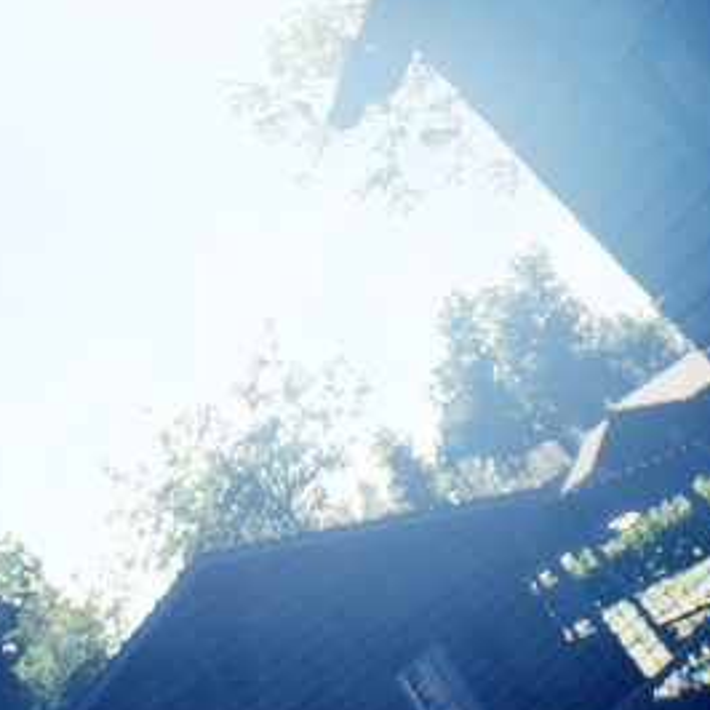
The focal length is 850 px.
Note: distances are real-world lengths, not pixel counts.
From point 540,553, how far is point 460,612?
180cm

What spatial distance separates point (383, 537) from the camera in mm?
16487

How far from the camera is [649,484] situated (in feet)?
67.4

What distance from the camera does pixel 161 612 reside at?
14.3 meters

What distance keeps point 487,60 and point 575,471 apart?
223 ft

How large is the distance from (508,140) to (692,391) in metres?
55.2

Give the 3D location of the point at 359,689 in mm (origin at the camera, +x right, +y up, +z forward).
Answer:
(-37, -5162, 15217)

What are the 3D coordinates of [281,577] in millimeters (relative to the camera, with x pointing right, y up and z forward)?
(-1343, -3598, 15618)

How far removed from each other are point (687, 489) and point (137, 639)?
11.3 metres

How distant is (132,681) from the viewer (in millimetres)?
14233

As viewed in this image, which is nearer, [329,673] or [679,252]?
[679,252]

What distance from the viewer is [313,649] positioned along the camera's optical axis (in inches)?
601

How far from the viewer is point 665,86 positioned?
5.39m

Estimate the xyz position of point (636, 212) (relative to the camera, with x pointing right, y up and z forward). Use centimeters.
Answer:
(145, 79, 453)

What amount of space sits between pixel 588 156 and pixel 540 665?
13350mm

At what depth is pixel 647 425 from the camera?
60.8 metres

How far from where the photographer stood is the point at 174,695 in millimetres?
14342

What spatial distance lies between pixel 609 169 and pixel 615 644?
14667mm

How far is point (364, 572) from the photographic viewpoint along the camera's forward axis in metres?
16.1
